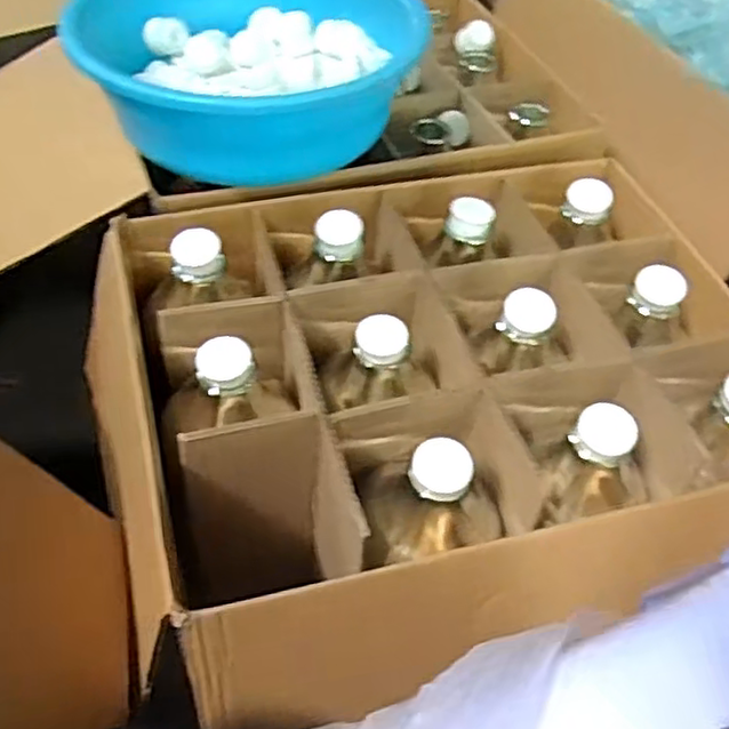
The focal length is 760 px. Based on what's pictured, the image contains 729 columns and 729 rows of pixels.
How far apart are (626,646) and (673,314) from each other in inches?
21.28

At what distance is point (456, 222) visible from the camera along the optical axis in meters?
0.807

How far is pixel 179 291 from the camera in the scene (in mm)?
765

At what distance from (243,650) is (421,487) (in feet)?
0.584

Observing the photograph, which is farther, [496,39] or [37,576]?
[496,39]

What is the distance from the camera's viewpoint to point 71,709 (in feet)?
1.884

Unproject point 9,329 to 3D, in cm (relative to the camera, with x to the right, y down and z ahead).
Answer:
(-49.7, -4.9, 104.5)

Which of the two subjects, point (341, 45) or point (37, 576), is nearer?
point (37, 576)

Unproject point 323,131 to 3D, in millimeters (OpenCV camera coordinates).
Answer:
(-45, -255, 826)

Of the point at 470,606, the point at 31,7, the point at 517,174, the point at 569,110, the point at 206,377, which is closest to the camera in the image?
the point at 470,606

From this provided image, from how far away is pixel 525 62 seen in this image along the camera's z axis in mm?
1071

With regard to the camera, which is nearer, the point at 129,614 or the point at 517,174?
the point at 129,614

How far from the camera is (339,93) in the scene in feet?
2.640

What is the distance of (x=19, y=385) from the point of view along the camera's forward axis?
106.1 centimetres

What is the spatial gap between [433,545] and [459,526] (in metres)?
0.027

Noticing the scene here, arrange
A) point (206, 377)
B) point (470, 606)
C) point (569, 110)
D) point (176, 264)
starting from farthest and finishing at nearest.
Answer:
1. point (569, 110)
2. point (176, 264)
3. point (206, 377)
4. point (470, 606)

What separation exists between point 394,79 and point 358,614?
547mm

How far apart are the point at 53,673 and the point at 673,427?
55.0cm

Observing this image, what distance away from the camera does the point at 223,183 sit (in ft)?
2.757

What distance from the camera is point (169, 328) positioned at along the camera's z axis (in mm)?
715

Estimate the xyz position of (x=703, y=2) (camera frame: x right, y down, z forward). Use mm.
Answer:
(439, -469, 991)

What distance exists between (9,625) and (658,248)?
71.7cm

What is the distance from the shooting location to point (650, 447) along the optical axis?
70.2 centimetres
